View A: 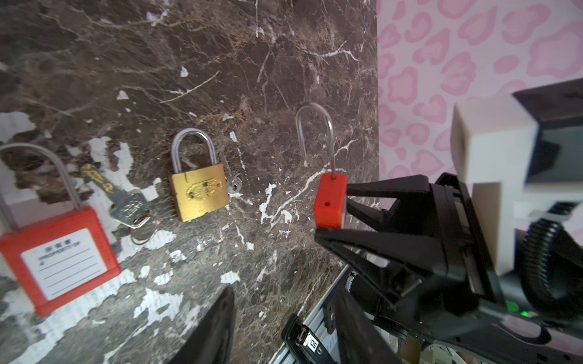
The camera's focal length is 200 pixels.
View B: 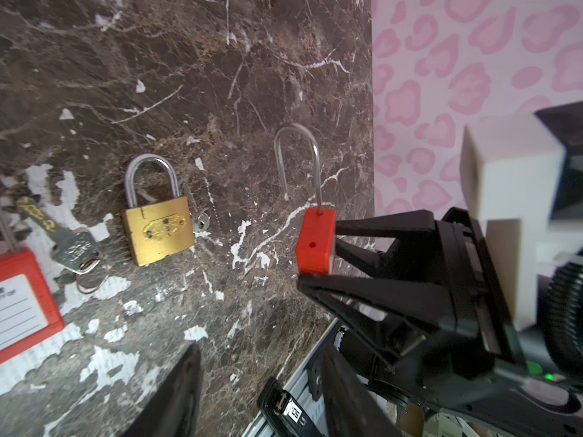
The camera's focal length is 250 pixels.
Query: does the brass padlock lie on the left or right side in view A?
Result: left
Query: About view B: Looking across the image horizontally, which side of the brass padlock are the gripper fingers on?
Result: right
